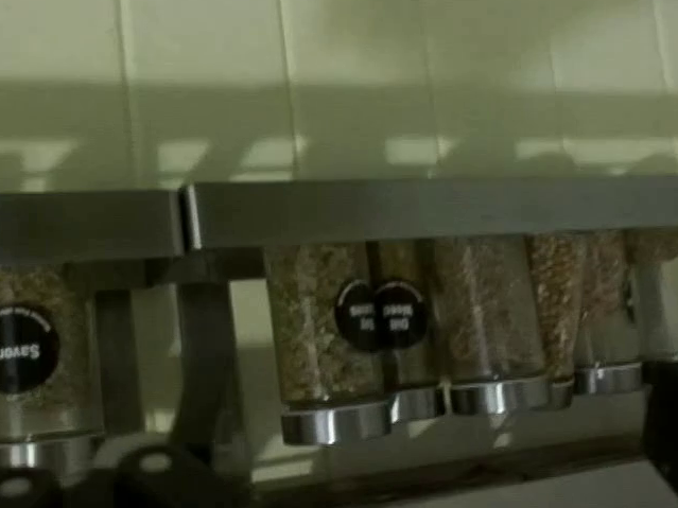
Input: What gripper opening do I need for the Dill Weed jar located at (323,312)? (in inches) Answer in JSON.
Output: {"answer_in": 1.7}
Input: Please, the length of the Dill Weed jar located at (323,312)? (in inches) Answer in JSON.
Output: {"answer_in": 3.1}
